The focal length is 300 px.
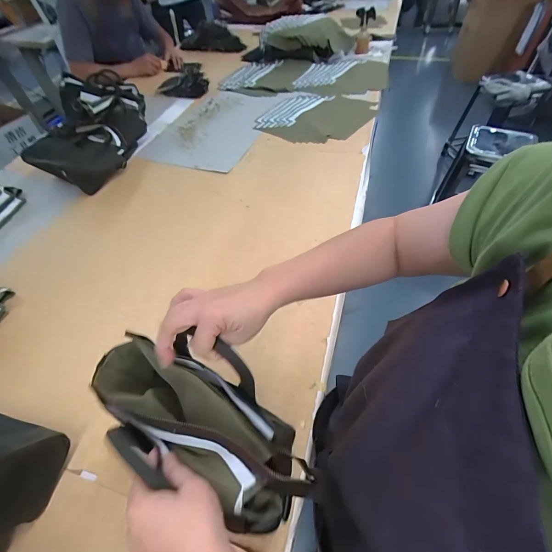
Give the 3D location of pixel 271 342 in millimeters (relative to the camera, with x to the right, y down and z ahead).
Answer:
(-10, 131, 597)

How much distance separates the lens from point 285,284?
335mm

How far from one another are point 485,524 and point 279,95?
1.444 metres

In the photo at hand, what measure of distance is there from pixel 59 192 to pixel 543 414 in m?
1.164

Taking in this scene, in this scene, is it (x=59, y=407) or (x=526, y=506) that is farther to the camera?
(x=59, y=407)

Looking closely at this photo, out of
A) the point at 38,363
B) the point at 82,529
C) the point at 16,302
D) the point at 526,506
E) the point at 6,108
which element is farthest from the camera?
the point at 6,108

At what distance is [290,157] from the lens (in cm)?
97.2

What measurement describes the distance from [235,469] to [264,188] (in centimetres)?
71.3

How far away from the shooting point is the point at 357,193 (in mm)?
846

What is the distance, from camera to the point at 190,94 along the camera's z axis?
1.307 m

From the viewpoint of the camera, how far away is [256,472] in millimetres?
314

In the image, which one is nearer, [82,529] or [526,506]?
[526,506]

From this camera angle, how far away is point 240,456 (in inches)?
12.86

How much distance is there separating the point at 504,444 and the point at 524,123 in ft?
9.188

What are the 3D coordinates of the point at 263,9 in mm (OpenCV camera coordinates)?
(-74, -1564, 1772)

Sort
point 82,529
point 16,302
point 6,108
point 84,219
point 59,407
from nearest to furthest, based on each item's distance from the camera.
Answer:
point 82,529, point 59,407, point 16,302, point 84,219, point 6,108

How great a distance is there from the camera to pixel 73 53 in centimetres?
137.5

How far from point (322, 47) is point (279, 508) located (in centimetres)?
176.4

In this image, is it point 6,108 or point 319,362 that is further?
point 6,108

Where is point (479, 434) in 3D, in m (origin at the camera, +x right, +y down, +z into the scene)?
(0.110, 0.085, 0.162)

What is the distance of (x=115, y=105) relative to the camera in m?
1.022

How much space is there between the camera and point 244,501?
0.295 meters

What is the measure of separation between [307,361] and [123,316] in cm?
42.3
